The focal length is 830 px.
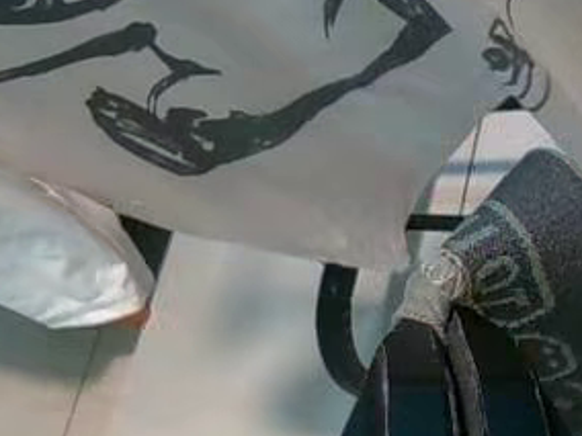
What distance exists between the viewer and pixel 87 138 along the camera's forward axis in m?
0.479

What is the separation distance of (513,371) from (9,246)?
1.362 ft

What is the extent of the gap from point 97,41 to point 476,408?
0.381 metres

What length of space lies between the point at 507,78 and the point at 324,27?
0.102 metres

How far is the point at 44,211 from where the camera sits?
464 millimetres

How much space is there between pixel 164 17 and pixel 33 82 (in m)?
0.078

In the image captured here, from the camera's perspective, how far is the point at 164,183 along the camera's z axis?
1.718 feet

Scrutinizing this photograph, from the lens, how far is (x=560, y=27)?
1.411ft

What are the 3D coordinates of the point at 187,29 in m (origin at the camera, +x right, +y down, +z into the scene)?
(-0.053, -0.097, 0.434)

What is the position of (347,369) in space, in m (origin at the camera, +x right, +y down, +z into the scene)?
(0.052, 0.140, 0.761)

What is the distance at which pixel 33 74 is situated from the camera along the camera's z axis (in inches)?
17.24

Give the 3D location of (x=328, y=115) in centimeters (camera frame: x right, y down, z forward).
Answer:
(2.4, -6.4, 51.6)

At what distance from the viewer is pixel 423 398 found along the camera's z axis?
87 mm

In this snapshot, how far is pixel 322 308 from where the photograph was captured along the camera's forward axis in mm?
748

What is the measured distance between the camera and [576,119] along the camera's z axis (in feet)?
1.475

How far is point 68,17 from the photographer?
0.414m
